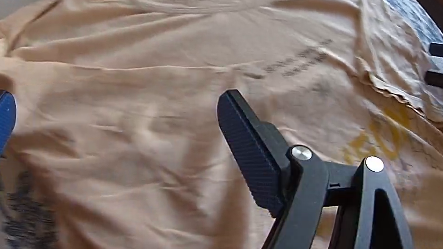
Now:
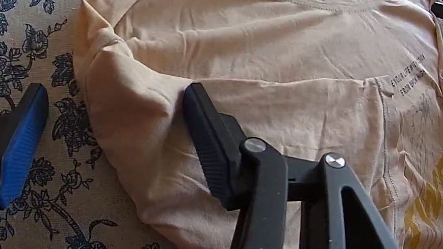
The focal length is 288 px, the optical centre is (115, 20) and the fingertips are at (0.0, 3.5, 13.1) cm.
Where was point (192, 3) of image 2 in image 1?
[66, 22]
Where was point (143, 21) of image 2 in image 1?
[32, 36]
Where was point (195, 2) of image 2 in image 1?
[68, 21]
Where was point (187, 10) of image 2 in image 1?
[63, 26]
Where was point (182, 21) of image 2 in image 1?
[60, 34]
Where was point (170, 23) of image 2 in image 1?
[51, 36]
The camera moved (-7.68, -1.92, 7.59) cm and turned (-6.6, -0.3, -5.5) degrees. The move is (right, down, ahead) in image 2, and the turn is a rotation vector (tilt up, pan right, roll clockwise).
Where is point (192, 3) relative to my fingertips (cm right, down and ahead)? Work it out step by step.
In image 1: (66, 22)
Lens distortion: small
Corrected for the turn = (66, 22) rotated by (6.6, 0.3, 5.5) degrees = (69, -16)
Shift in x = 69 - 192 = -123 px
Pixels from centre = 69 - 115 = -46 px
Depth = (focal length * move right - pixels from centre * move ahead) / shift = (288 * (-7.68) - (-46) * 7.59) / (-123) = (-2211.84 - (-349.14)) / (-123) = -1862.7 / (-123) = 15.1 cm
Right of the camera = (x - centre x) * depth / focal length = (192 - 115) * 15.1 / 288 = 4.0 cm
Down from the camera = (y - centre y) * depth / focal length = (3 - 20) * 15.1 / 288 = -0.9 cm
Offset = (right, down, depth) - fingertips = (4.0, -0.9, 15.1) - (0.0, 3.5, 13.1) = (4.0, -4.4, 2.0) cm
Between the fingers? no
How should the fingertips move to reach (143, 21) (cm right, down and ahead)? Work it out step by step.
In image 1: (32, 36)
Lens distortion: small
Corrected for the turn = (32, 36) rotated by (6.6, 0.3, 5.5) degrees = (34, -5)
Shift in x = 34 - 143 = -109 px
Pixels from centre = 34 - 115 = -81 px
Depth = (focal length * move right - pixels from centre * move ahead) / shift = (288 * (-7.68) - (-81) * 7.59) / (-109) = (-2211.84 - (-614.79)) / (-109) = -1597.05 / (-109) = 14.7 cm
Right of the camera = (x - centre x) * depth / focal length = (143 - 115) * 14.7 / 288 = 1.4 cm
Down from the camera = (y - centre y) * depth / focal length = (21 - 20) * 14.7 / 288 = 0.1 cm
Offset = (right, down, depth) - fingertips = (1.4, 0.1, 14.7) - (0.0, 3.5, 13.1) = (1.4, -3.4, 1.6) cm
Between the fingers? no
